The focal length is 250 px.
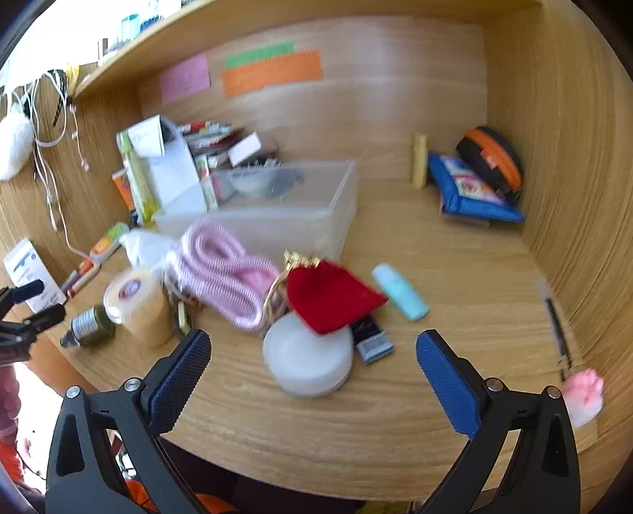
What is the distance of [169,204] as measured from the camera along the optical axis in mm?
319

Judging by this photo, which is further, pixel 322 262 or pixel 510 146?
pixel 510 146

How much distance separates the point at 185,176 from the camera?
415 mm

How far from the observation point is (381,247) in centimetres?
29.8

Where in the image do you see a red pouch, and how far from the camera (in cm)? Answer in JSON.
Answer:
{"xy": [328, 296], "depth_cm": 20.5}

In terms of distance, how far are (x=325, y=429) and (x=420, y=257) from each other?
0.215 meters

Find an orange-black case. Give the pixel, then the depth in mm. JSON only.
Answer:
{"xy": [492, 159], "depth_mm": 260}

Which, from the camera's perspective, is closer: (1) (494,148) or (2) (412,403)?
(2) (412,403)

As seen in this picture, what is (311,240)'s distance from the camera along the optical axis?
0.241 m

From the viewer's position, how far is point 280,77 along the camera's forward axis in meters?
0.385

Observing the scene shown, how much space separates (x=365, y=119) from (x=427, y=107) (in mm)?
125

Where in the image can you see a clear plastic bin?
[276, 206]

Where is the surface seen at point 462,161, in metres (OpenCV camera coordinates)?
(0.250, -0.166, 0.348)

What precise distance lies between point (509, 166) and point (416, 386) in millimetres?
307

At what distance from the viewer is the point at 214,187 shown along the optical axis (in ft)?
1.373

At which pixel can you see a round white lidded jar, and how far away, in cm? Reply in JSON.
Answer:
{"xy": [309, 361], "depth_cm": 15.6}

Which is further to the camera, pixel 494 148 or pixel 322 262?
pixel 494 148

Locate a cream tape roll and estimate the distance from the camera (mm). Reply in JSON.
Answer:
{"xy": [137, 305], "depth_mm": 171}

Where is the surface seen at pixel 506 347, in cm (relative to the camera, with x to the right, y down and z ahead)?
(17.0, 7.9, 16.0)

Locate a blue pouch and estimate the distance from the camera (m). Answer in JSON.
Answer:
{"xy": [469, 193], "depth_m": 0.279}

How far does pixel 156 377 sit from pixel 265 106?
1.664ft

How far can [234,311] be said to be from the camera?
0.202 metres

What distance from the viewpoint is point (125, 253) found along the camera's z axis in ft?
1.233
